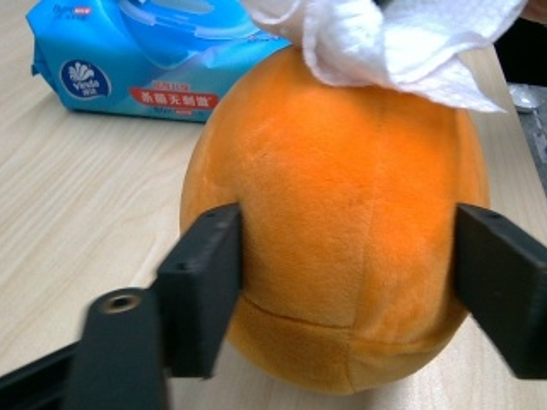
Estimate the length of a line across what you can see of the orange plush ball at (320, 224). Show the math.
Physical span ~ 7.9 cm
Endpoints: (187, 175), (449, 273)
Span in pixels = sqrt((449 - 187)**2 + (273 - 175)**2) = 280 px
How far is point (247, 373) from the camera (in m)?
0.160
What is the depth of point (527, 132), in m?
1.411
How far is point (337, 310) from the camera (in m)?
0.085
